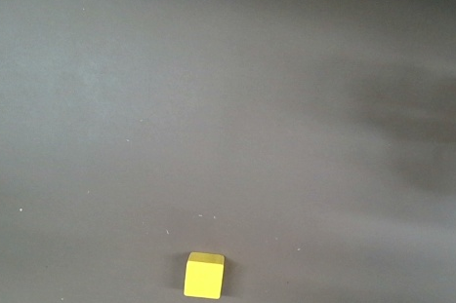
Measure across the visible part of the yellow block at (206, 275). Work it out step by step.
Physical size ≈ 4.9 cm
Opposite edges: (185, 273), (222, 277)
Size in pixels = √((222 − 185)² + (277 − 273)²) = 37 px
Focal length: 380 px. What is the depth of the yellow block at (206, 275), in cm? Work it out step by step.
Distance from the camera = focal length × physical size ÷ size in pixels = 380 × 4.9 ÷ 37 = 50.3 cm
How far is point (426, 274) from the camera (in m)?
0.551
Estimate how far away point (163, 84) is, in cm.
52.9
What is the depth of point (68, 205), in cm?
55.2
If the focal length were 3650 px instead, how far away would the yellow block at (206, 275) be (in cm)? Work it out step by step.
Distance from the camera = focal length × physical size ÷ size in pixels = 3650 × 4.9 ÷ 37 = 483.4 cm
